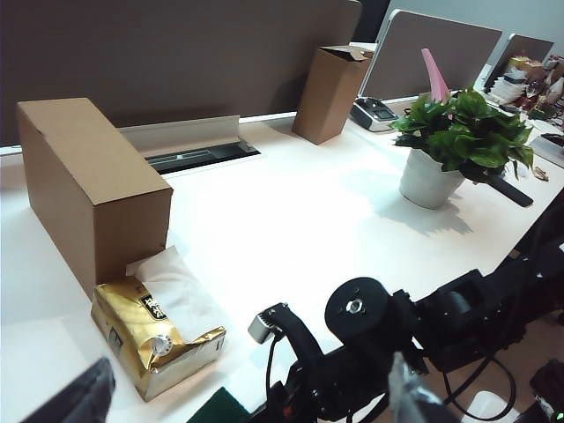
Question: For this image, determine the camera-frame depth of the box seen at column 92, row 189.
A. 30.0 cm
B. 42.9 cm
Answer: B

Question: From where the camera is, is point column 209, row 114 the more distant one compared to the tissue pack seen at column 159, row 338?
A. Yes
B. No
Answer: A

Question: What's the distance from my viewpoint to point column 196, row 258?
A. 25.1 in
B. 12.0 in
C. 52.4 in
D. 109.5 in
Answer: A

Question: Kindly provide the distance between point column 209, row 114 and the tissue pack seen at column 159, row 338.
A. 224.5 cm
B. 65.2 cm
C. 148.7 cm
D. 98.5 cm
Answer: B

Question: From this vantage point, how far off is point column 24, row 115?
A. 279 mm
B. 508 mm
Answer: B

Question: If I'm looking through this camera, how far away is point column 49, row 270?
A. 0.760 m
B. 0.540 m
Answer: B

